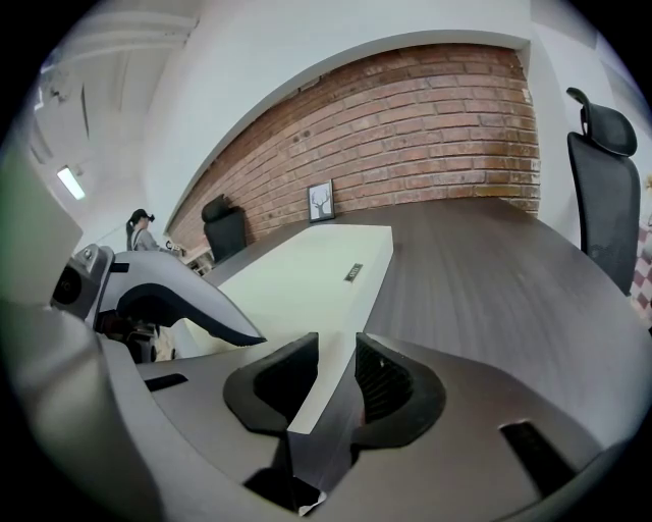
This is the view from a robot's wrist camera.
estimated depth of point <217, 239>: 1135 mm
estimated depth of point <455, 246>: 258 mm
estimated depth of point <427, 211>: 471 mm
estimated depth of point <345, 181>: 692 mm
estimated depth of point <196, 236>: 1744 mm
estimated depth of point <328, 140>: 610 mm
